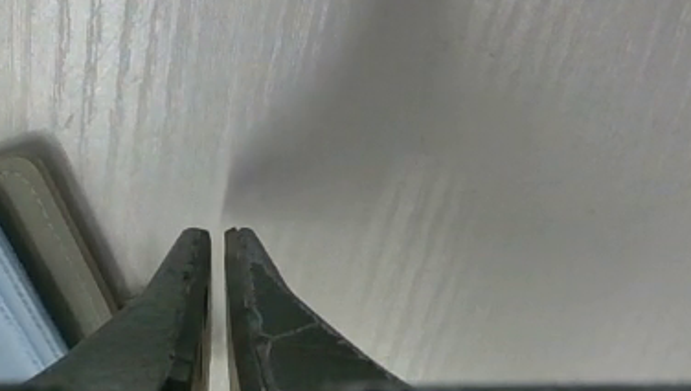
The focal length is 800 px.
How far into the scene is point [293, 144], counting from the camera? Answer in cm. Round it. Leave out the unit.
15
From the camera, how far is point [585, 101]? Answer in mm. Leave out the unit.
145
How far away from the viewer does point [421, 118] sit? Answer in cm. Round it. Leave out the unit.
15
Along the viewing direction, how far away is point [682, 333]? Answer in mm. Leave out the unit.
168
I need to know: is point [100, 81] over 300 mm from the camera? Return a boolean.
false
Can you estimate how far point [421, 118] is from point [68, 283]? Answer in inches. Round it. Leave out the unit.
3
